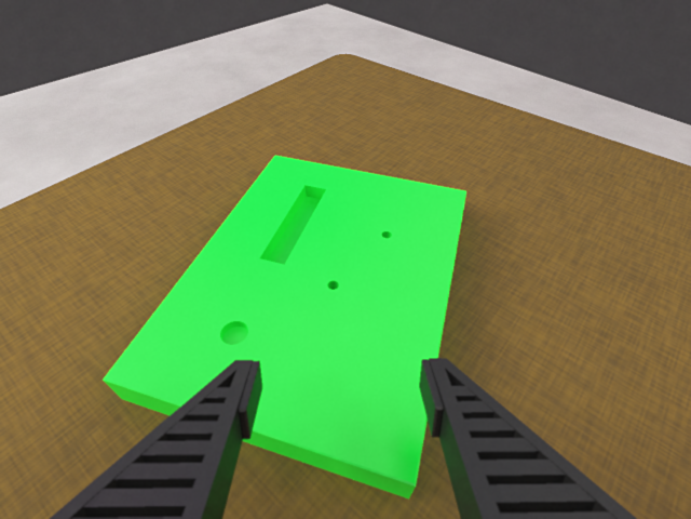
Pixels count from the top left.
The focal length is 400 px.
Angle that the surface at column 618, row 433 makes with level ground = 0 deg
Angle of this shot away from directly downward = 42 deg
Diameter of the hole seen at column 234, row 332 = 1 cm
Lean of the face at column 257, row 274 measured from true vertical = 90 deg
